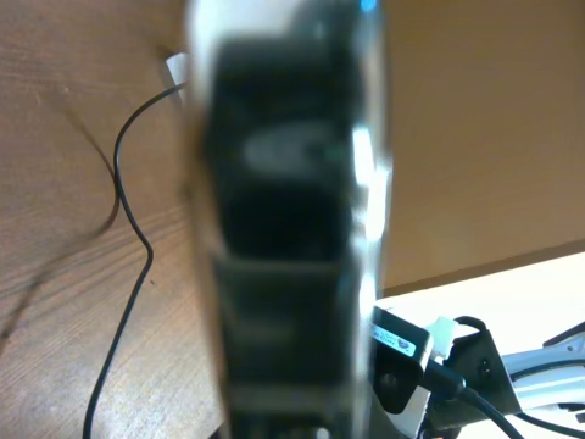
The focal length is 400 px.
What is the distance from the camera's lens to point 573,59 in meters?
0.793

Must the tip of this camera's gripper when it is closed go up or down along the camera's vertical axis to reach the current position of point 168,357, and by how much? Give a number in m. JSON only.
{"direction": "down", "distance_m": 0.100}

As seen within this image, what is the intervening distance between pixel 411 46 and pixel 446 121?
0.595 feet

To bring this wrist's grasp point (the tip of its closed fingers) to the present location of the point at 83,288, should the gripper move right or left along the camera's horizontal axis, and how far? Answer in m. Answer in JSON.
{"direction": "left", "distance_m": 0.171}

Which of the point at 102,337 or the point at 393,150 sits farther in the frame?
the point at 393,150

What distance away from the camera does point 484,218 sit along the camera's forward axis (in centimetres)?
90.1

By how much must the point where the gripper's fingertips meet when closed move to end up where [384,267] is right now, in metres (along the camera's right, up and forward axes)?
(0.228, -0.088, 0.893)

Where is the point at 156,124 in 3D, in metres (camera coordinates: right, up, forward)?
(-0.169, 0.118, 0.506)

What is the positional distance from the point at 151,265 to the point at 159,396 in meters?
0.126

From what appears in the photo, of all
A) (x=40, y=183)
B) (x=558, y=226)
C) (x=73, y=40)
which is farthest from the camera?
(x=558, y=226)

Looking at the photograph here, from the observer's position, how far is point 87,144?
0.381 m

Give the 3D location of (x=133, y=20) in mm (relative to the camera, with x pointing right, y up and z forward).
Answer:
(-210, 265, 538)

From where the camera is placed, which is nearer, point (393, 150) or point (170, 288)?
point (170, 288)

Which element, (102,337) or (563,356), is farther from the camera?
(563,356)

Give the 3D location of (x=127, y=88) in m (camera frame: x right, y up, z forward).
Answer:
(-0.192, 0.153, 0.473)

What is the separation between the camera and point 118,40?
19.28 inches

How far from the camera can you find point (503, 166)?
2.842 feet

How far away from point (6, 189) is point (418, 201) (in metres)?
0.808

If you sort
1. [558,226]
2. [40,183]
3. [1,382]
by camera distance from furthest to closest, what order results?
[558,226], [40,183], [1,382]

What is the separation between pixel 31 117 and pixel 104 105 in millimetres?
101

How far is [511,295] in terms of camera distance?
248.6 cm

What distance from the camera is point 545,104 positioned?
32.36 inches

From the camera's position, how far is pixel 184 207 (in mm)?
507

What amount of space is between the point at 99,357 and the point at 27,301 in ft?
0.233

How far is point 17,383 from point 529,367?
0.401m

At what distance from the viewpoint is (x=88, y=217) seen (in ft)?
1.160

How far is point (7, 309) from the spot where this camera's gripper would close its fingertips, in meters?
0.255
